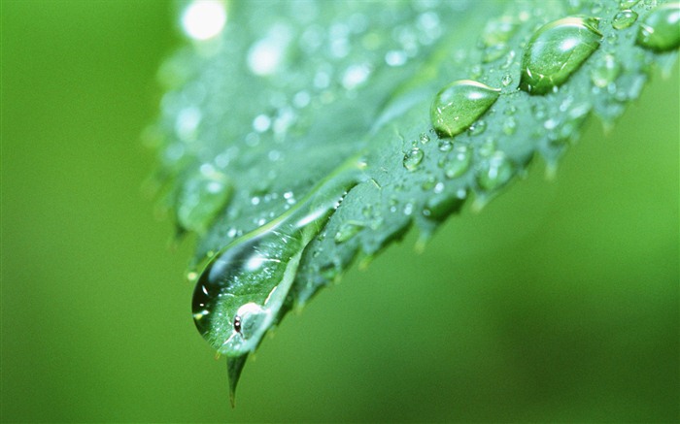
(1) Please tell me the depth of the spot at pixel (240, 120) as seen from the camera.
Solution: It's about 2.4 inches away.
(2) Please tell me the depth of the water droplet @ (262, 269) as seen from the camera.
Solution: It's about 1.9 inches away.
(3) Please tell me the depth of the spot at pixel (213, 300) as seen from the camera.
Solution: It's about 1.9 inches away.
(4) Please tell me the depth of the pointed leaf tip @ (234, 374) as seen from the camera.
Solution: It's about 1.8 inches away.
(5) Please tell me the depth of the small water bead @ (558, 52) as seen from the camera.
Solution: It's about 1.8 inches away.
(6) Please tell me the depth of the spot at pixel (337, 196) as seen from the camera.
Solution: It's about 1.9 inches away.
